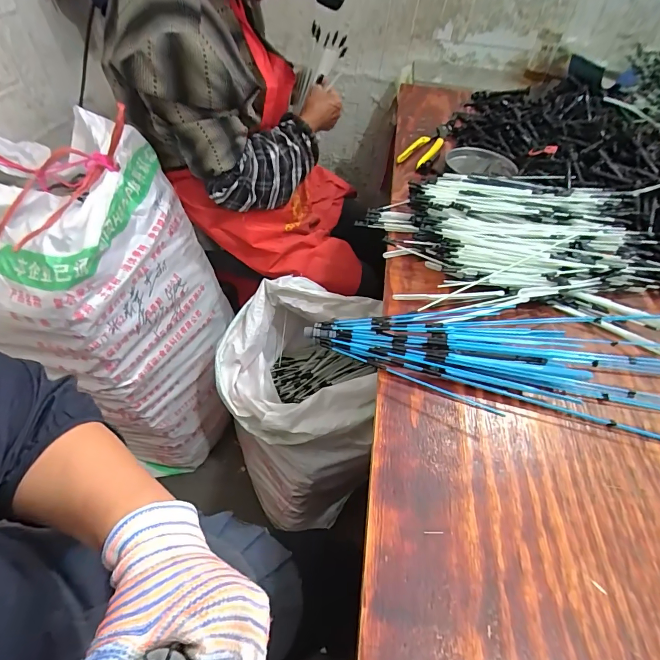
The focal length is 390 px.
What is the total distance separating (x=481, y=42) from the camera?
1143 millimetres

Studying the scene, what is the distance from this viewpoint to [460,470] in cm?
36.7

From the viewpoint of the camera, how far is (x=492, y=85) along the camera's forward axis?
1.146 metres

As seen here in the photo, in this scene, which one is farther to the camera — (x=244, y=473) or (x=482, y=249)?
(x=244, y=473)

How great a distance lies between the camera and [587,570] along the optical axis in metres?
0.317

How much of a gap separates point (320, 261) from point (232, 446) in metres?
0.563

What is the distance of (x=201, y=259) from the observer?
2.690ft

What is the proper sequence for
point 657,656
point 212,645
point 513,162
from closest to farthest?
point 212,645 < point 657,656 < point 513,162

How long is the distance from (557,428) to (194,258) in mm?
690

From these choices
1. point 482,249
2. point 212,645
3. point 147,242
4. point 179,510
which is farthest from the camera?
point 147,242

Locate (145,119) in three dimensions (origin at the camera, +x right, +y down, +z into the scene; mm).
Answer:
(-321, -365, 672)

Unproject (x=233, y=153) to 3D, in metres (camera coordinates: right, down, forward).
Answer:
(-0.166, -0.305, 0.669)

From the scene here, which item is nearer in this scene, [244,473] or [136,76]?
[136,76]

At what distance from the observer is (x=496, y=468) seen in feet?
1.219

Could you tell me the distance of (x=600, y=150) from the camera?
27.18 inches

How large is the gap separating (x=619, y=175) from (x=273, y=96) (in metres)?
0.609

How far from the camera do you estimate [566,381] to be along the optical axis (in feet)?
1.347

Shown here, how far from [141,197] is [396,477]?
2.031 feet

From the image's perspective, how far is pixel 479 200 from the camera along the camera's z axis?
0.573m

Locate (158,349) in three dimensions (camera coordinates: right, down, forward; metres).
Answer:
(-0.334, 0.038, 0.755)

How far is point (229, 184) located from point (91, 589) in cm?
61.3

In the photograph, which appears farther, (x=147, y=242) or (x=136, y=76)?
(x=147, y=242)

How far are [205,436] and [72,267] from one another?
57.5 cm
